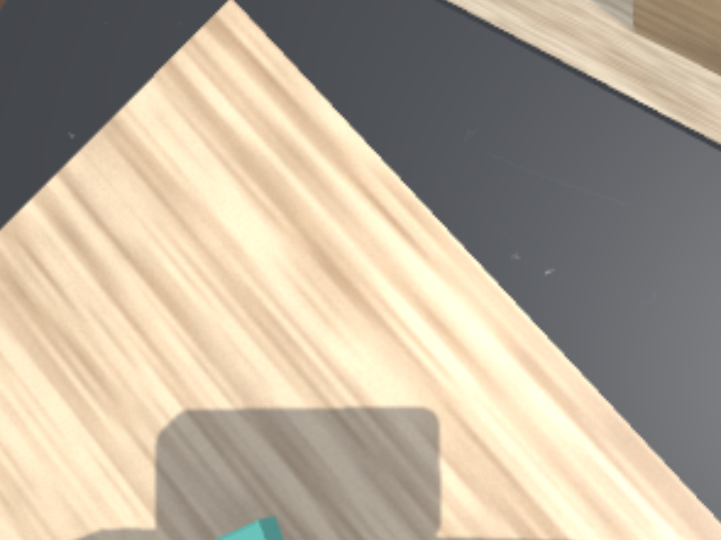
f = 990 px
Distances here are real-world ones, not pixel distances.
The Euclidean distance from the spot at pixel <10, 335> to the spot at pixel <411, 328> measures 107mm.
The Euclidean distance from the spot at pixel <299, 25> to the spot at pixel <516, 326> measures 94mm.
The spot at pixel <10, 335> appears at a camera distance of 261mm.
Measured from the camera, the spot at pixel <299, 25> is 252mm away.
The photo places the spot at pixel <516, 326> at a depth of 224mm.
From where the picture was taken, the spot at pixel <411, 328> is about 231mm away.
